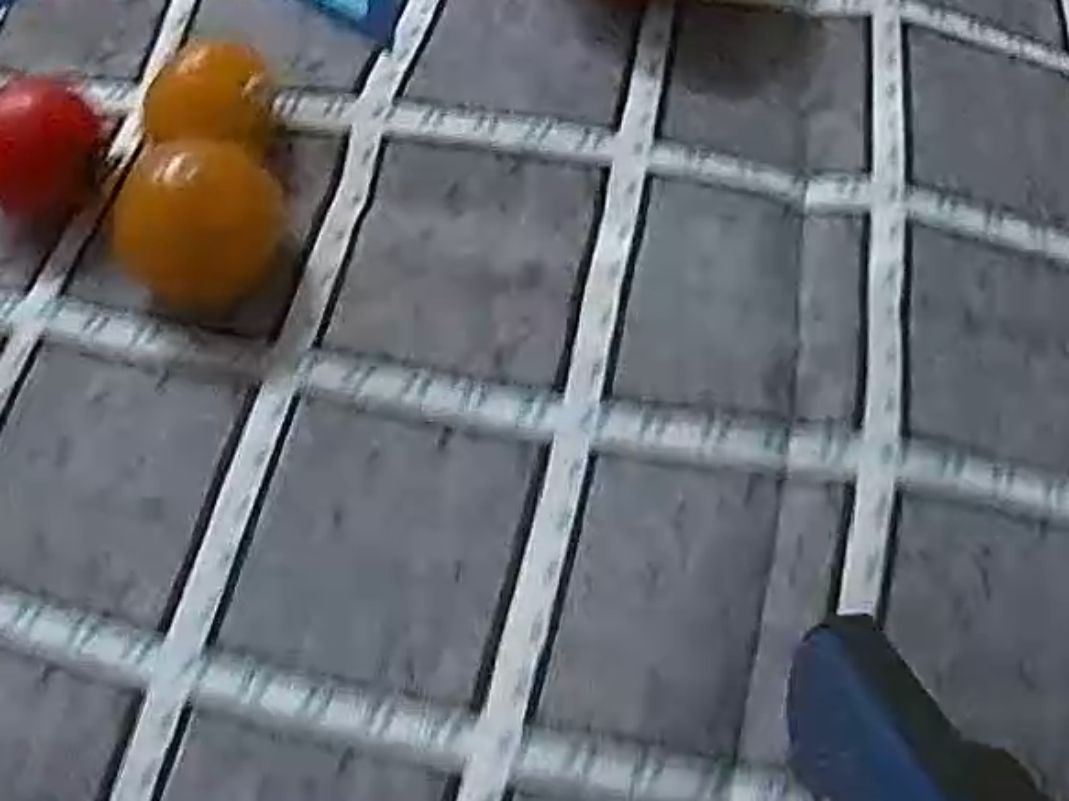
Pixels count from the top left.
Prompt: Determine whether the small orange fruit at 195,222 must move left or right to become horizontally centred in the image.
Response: right

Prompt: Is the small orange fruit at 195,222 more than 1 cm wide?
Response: yes

